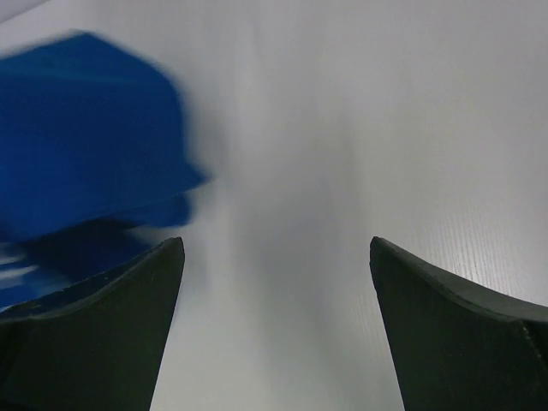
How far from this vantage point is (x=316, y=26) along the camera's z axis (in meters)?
0.414

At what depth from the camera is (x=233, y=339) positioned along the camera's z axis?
0.393 meters

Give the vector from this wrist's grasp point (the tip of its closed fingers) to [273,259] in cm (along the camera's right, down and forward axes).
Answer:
(0.0, 5.1, 24.2)

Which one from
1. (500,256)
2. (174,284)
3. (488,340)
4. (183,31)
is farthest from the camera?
(183,31)

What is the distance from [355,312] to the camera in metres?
0.352

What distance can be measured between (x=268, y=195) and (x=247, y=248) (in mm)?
69

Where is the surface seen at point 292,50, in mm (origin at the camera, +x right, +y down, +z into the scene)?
(22, -190, 420)

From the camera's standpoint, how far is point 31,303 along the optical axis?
0.264 feet

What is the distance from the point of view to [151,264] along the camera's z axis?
0.114 meters

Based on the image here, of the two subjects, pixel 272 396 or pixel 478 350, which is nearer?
pixel 478 350

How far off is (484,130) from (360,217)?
151 mm

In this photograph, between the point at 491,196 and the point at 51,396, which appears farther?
the point at 491,196

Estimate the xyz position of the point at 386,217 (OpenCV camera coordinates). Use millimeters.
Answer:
(119, 17, 355)

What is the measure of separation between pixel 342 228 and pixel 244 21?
306 millimetres

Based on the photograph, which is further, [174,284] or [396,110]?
[396,110]

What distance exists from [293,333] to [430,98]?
0.297 metres

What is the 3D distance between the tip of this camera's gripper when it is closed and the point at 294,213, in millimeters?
242

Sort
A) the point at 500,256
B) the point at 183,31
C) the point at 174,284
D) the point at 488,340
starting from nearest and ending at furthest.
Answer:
the point at 488,340, the point at 174,284, the point at 500,256, the point at 183,31

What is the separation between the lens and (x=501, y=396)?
0.213 ft

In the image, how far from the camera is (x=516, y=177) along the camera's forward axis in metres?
0.319

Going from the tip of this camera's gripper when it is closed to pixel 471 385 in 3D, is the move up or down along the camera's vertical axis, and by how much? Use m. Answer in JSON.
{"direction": "down", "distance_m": 0.024}

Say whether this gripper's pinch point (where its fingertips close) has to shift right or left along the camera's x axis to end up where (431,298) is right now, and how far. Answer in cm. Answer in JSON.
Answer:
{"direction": "right", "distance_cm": 4.3}

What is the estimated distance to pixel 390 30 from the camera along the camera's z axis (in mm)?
382

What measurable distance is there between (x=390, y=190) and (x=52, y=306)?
33.3 cm

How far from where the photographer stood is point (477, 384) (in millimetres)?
70

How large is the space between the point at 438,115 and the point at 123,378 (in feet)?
1.199

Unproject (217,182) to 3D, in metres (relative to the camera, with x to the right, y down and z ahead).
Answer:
(-0.073, -0.024, 0.431)
